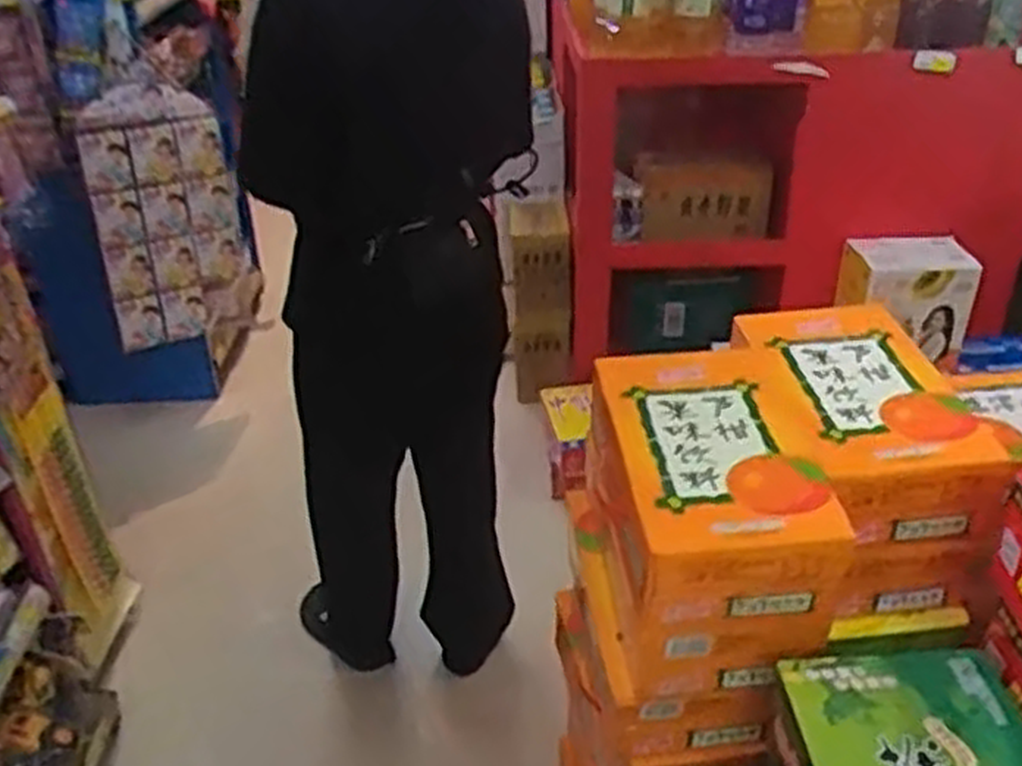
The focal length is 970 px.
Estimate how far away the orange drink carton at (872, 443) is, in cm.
121.5
